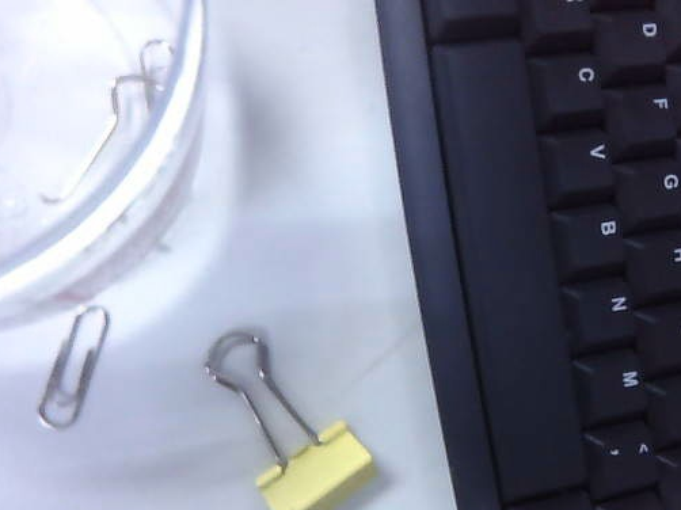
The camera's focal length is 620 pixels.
**Consider the black keyboard @ (x=620, y=163). Is the paper clip @ (x=57, y=399) to its right or its left in the image?**
left

**can you tell me if the black keyboard @ (x=620, y=163) is down or up from the paper clip @ (x=57, y=399) in the picture?**
up

